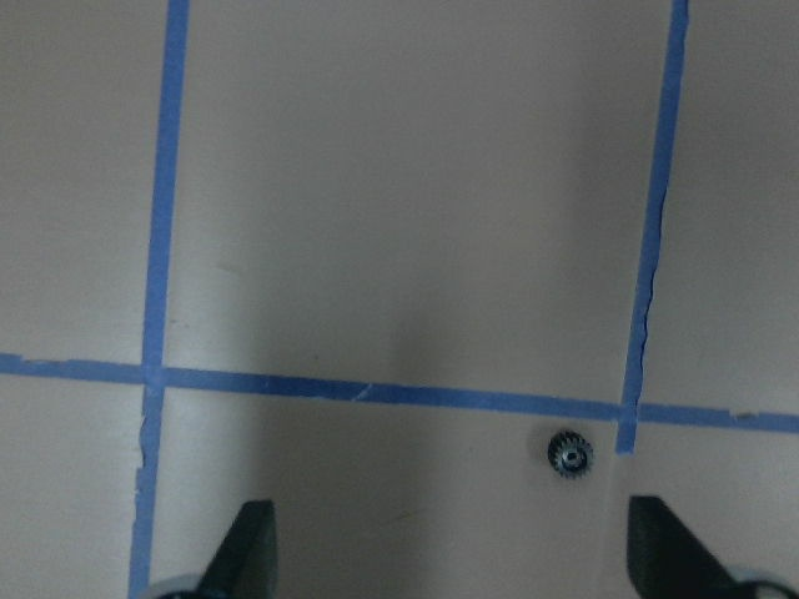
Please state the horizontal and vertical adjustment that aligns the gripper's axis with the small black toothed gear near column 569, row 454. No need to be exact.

Shift 74 millimetres right and 38 millimetres down.

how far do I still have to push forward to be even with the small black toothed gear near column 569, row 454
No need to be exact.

It's 139 millimetres.

